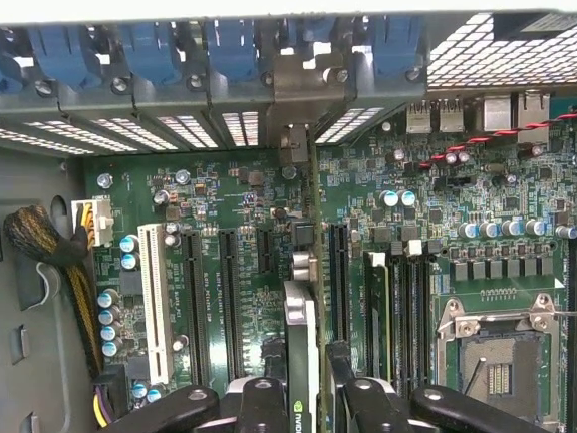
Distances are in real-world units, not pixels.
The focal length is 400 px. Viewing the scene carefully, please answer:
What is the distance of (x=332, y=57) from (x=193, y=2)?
50mm

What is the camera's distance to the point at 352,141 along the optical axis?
218mm

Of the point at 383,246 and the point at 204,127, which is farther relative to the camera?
the point at 383,246

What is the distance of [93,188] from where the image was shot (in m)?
0.21

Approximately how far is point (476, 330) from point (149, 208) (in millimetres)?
200

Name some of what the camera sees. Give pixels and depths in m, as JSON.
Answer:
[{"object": "motherboard", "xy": [216, 201], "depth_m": 0.219}, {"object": "gpu", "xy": [301, 334], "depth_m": 0.143}]

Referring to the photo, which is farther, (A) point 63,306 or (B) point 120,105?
(A) point 63,306

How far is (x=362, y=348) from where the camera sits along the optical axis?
22.8cm

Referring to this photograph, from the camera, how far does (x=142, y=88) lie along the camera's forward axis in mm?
108

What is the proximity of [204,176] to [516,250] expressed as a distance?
0.19 metres

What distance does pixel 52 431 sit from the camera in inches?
6.99

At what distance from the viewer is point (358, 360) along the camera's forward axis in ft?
0.75

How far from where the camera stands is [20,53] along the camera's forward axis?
0.334ft

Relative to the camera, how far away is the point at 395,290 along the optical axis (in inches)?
8.90

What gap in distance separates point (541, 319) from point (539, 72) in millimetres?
143

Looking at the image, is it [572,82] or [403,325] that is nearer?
[572,82]

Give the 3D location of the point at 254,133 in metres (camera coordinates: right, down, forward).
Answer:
(-0.014, -0.035, 0.167)

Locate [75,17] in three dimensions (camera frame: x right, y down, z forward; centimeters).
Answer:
(-3.7, -3.4, 6.8)
